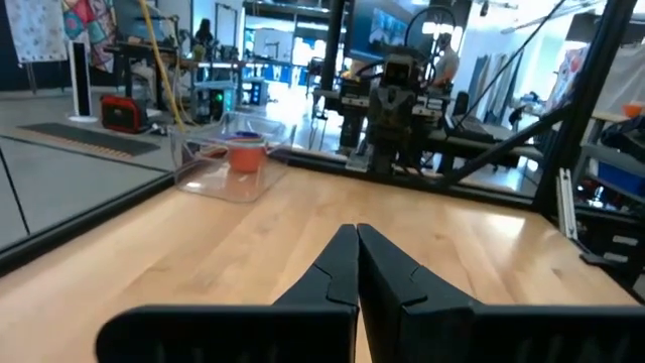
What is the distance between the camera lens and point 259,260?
1.339 feet

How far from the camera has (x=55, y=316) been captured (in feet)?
0.943

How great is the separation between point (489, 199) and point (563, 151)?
0.566ft

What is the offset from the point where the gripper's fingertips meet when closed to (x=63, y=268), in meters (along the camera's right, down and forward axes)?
(-0.290, 0.071, 0.236)

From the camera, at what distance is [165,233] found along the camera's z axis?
0.437m

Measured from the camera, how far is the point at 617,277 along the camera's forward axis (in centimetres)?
48.5

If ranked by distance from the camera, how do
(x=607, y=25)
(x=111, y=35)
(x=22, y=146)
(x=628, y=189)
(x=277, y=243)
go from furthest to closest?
(x=111, y=35) → (x=22, y=146) → (x=628, y=189) → (x=607, y=25) → (x=277, y=243)

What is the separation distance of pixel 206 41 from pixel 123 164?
95.92 inches

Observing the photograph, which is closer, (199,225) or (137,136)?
(199,225)

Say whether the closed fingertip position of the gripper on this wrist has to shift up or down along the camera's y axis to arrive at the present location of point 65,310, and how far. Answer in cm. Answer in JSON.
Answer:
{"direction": "down", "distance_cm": 9.6}

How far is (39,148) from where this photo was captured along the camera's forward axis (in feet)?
9.648

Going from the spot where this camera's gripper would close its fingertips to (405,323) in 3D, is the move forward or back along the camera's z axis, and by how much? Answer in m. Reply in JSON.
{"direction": "back", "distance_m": 0.052}

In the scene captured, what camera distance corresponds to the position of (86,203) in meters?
2.157

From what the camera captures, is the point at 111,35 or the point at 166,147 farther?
the point at 111,35

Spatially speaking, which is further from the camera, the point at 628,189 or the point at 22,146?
the point at 22,146

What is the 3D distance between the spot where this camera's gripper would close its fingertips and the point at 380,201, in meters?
0.547

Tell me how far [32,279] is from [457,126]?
1110mm

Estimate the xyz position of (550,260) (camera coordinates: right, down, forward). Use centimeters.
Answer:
(35.5, 12.0, 50.8)

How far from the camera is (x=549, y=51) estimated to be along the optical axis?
437.6 cm

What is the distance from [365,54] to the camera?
1084 millimetres

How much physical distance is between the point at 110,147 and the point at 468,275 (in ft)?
12.127

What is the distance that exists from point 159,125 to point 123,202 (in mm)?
4014

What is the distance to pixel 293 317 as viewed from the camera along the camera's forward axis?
0.114 ft

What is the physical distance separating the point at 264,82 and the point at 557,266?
472.0 centimetres

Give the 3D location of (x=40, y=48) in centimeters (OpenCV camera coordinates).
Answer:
(-414.2, -197.4, 470.6)

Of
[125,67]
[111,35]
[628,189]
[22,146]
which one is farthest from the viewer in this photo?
[111,35]

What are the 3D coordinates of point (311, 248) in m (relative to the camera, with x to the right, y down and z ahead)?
(-0.018, 0.088, 0.450)
